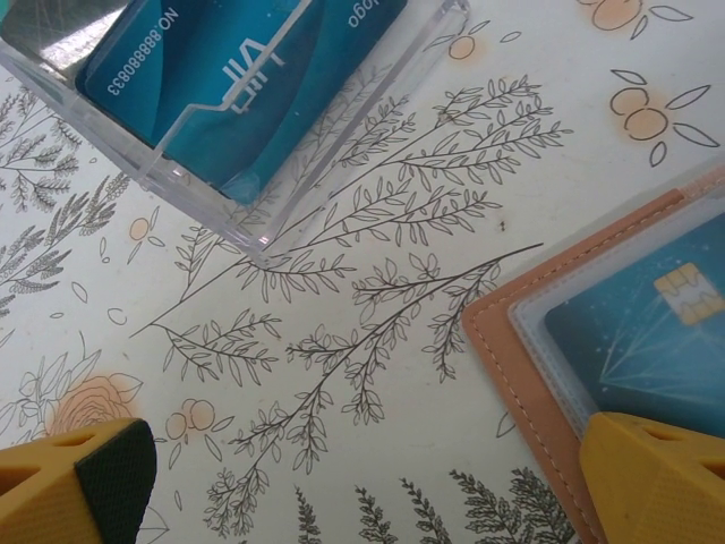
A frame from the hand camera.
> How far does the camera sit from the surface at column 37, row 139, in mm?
212 mm
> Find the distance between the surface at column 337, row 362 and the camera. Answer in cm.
12.8 cm
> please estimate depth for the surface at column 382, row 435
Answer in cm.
11.8 cm
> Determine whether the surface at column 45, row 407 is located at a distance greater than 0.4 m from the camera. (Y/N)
N
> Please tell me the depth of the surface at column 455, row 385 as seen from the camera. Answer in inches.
4.5 in
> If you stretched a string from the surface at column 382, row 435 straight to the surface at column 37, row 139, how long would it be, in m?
0.214 m
